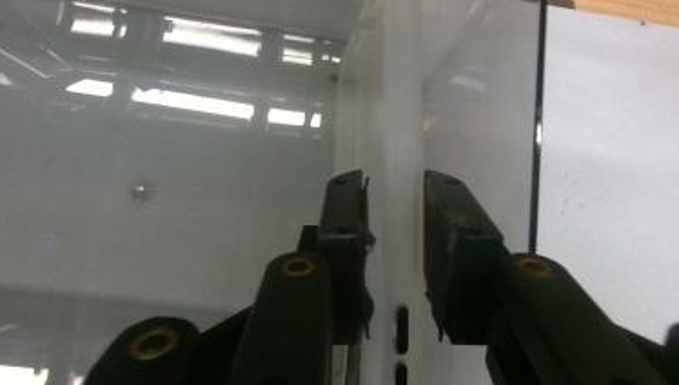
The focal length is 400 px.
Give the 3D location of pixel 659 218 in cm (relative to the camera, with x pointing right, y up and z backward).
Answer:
(15.4, -1.3, -18.2)

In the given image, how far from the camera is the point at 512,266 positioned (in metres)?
0.073

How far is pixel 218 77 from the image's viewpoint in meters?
0.173

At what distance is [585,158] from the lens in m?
0.183

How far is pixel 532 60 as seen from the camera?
0.602ft

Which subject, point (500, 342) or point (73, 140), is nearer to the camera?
point (500, 342)

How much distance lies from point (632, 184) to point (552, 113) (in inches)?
2.03

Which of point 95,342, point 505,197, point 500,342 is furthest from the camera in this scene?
point 505,197

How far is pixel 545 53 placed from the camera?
0.612 ft

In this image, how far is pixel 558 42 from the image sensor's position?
188 millimetres

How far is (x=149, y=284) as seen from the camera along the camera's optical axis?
0.529 ft

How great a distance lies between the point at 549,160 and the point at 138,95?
186 millimetres

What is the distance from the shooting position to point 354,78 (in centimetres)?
17.6

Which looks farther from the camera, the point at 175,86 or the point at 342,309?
the point at 175,86

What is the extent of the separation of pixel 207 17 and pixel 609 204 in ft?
0.669

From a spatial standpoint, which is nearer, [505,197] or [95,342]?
[95,342]

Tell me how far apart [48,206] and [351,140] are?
0.126m

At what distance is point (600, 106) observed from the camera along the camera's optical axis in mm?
186

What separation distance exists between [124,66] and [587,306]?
0.607 feet

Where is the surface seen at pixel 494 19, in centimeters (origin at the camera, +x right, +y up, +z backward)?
(7.4, 8.3, -18.3)

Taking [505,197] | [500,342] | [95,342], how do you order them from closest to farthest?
[500,342]
[95,342]
[505,197]

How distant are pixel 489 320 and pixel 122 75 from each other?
17.1cm

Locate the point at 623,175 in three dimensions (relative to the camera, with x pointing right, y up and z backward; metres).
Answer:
(0.137, 0.008, -0.183)
